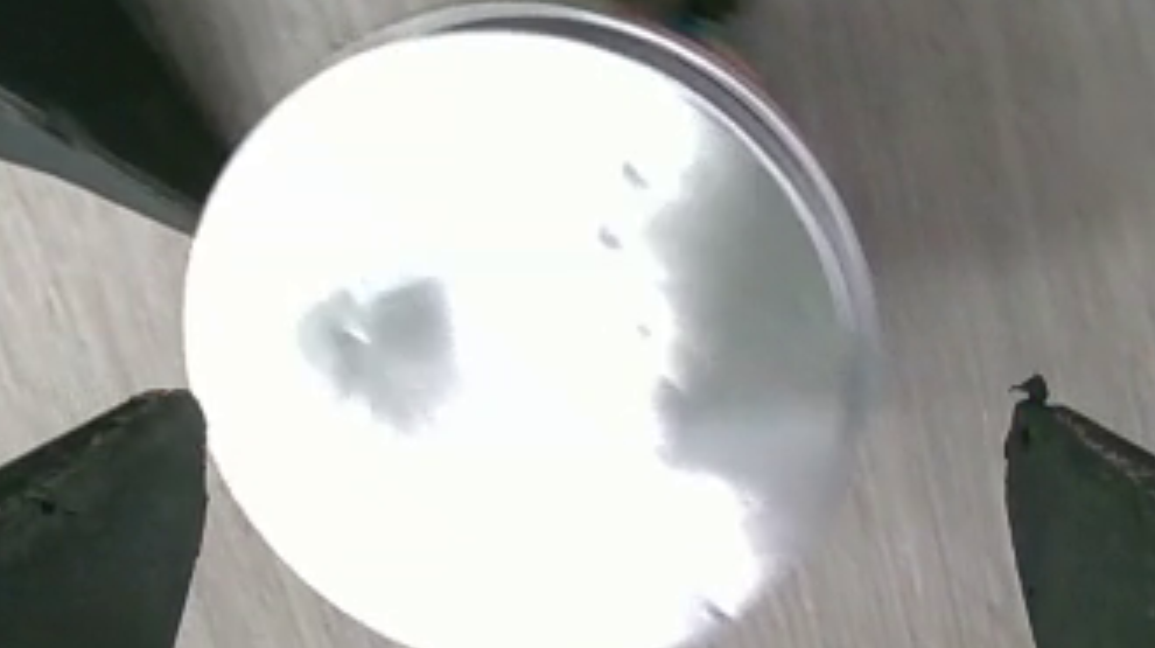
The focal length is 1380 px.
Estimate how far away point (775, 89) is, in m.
0.224
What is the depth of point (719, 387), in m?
0.160
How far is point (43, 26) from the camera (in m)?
0.190
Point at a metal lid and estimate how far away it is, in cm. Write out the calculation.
Position in the image: (533, 295)
Opposite edges: (333, 69), (733, 618)
Size in pixels = sqrt((733 - 333)^2 + (618 - 69)^2) = 679 px
True size ≈ 8.2 cm
Depth = focal length * true size / size in pixels = 1380 * 8.2 / 679 = 16.7 cm
